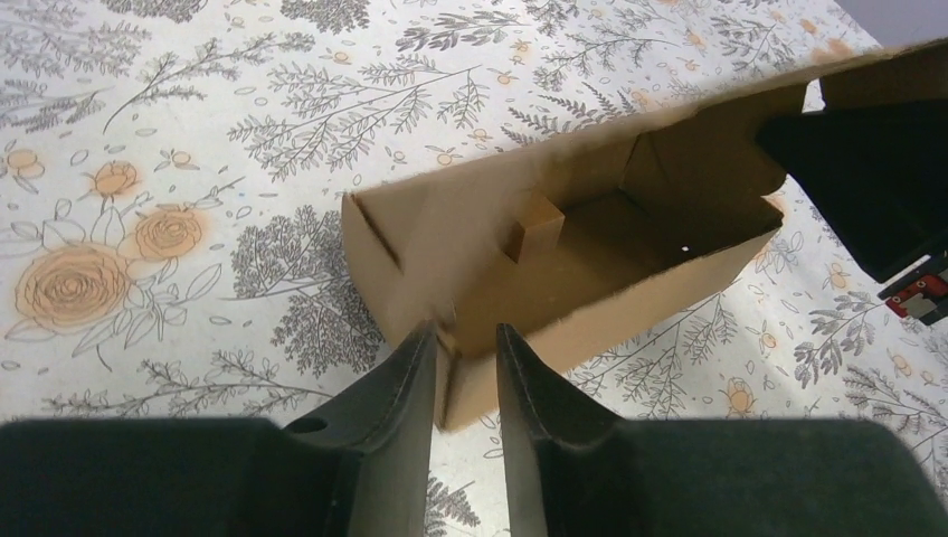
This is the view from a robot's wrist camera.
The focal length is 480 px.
To tow the box @ x=656, y=179 closer to the centre of the photo, which side of it should the rope be tied to, left or right?
Options: left | right
-> left
Sliding the box @ x=656, y=179 straight sideways out of the frame, which way is the shorter trip, right or left?
Options: right | left
-> right
